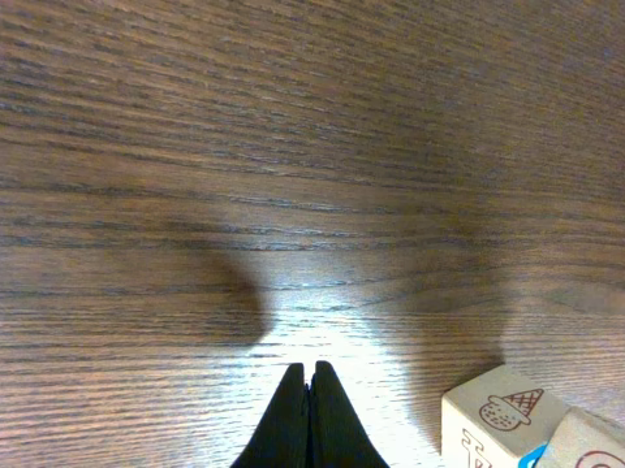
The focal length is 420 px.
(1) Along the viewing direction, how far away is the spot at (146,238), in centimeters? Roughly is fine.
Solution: 9 centimeters.
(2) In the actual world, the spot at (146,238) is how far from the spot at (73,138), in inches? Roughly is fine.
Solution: The distance is about 1 inch.
